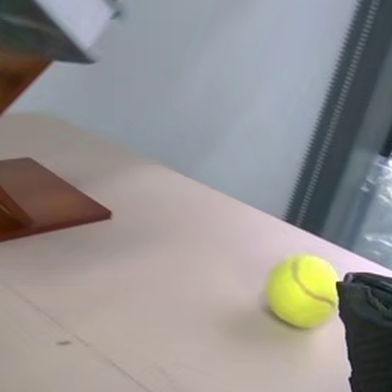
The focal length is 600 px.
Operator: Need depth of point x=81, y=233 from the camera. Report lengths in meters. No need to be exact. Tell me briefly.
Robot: 0.56 m, roughly.
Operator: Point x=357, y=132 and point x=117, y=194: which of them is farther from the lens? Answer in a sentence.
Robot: Point x=357, y=132 sits farther back.
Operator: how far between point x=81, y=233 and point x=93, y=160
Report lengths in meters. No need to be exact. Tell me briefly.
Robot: Around 0.22 m.
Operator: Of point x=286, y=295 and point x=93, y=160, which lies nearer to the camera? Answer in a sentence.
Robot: Point x=286, y=295 is the nearer one.
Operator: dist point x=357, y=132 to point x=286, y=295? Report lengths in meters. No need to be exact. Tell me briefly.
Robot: About 0.42 m.
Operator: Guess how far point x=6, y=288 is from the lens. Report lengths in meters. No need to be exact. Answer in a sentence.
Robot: The depth is 0.45 m.
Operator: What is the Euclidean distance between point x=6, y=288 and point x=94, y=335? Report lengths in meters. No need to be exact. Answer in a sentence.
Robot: That's roughly 0.08 m.
